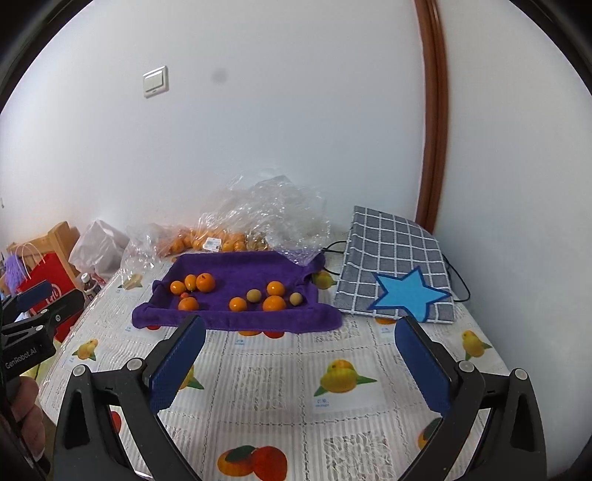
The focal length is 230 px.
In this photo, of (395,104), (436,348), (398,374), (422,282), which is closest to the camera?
(436,348)

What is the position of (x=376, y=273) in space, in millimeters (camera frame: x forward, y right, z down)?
(467, 161, 46)

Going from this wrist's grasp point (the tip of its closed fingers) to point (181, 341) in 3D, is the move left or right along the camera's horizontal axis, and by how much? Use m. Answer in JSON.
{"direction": "left", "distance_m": 0.052}

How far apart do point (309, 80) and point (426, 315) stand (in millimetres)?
614

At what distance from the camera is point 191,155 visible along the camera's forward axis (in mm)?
574

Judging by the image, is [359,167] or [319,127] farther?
[359,167]

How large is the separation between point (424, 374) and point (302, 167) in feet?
2.018

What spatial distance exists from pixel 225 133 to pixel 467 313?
29.16 inches

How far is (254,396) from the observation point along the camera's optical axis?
10.32 inches

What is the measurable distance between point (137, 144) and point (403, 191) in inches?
34.15

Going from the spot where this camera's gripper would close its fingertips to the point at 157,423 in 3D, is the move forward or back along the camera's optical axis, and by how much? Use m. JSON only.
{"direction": "back", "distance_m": 0.090}

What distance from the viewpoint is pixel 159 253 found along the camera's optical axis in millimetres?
553

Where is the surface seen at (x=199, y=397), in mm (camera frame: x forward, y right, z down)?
(253, -144, 207)

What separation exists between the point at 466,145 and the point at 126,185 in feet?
3.412

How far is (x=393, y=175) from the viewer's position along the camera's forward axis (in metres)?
0.626

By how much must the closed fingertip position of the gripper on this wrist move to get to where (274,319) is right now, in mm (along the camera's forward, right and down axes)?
(235, -44, 75)

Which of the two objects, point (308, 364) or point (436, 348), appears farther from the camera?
point (308, 364)

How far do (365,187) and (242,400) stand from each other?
0.622m

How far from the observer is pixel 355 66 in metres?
0.452

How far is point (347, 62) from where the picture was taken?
0.446 metres

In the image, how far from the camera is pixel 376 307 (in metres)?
0.378

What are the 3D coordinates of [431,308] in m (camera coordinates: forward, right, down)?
(0.357, 0.237, 0.104)

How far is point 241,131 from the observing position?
55.0cm

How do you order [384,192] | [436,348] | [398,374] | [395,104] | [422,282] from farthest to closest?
[384,192] → [395,104] → [422,282] → [398,374] → [436,348]

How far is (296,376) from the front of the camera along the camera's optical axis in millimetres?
295

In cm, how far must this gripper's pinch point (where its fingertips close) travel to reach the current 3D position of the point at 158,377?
8.6

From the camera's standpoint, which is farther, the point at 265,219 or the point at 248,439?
the point at 265,219
